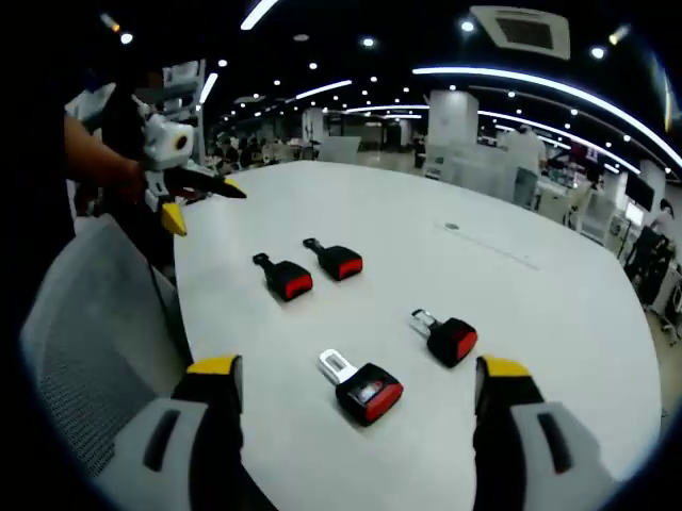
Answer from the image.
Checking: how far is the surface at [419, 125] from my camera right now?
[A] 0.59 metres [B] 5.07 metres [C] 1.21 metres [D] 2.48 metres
[B]
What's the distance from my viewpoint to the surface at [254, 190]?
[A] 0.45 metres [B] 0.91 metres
[B]
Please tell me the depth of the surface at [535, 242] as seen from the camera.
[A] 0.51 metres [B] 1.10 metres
[A]
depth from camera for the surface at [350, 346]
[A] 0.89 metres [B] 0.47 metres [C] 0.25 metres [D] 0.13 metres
[C]
